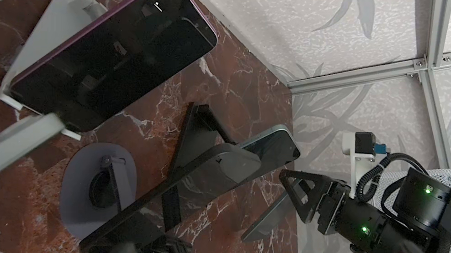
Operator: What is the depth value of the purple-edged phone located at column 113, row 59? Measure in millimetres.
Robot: About 232 mm.
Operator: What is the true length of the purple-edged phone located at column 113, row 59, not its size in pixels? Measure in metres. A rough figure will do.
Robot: About 0.15 m.
